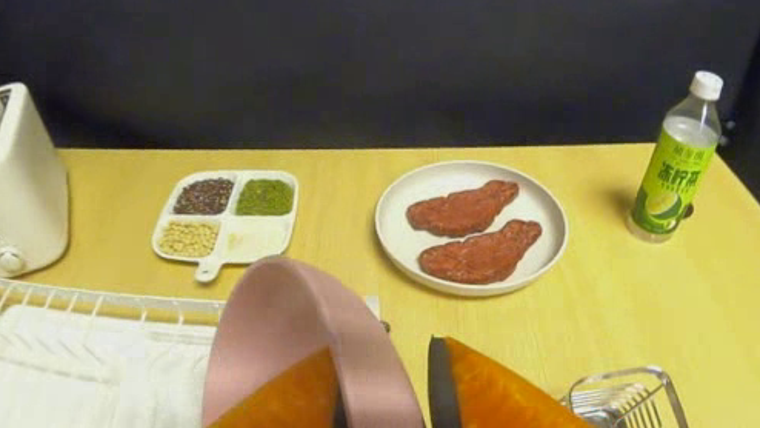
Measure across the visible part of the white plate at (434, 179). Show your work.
Real span ≈ 19.4 cm
Edge pixels: (376, 228), (566, 228)
Span in pixels = 566 - 376 = 190 px
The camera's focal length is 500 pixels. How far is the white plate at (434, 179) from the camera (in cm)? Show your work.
Depth = focal length × real span / span in pixels = 500 × 19.4 / 190 = 51.1 cm
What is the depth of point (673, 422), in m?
0.301
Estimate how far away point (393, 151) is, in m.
0.634
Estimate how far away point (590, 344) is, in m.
0.382
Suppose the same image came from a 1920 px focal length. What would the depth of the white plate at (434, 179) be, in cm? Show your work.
Depth = focal length × real span / span in pixels = 1920 × 19.4 / 190 = 196.0 cm
